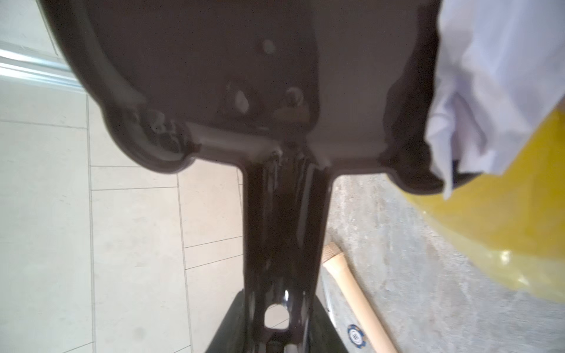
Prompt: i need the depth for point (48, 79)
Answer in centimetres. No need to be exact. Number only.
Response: 32

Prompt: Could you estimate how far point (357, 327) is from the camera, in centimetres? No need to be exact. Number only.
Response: 41

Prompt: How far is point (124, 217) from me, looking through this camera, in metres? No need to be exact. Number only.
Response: 0.34

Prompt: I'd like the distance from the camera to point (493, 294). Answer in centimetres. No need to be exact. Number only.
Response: 25

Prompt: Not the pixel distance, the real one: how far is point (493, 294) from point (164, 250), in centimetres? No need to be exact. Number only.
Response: 50

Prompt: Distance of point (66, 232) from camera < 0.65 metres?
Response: Yes

